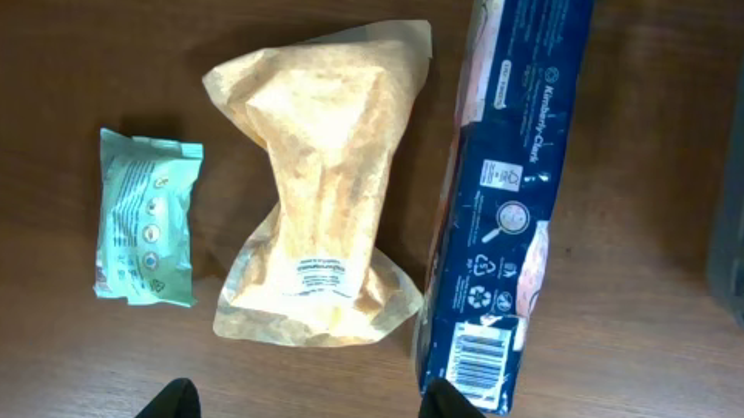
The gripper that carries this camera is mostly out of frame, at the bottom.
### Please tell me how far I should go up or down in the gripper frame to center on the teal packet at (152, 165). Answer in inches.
Move the gripper 1.3 in down.

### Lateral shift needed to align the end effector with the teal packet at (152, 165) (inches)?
I'd say 4.5 in to the left.

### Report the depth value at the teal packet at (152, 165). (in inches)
Somewhere near 12.7 in.

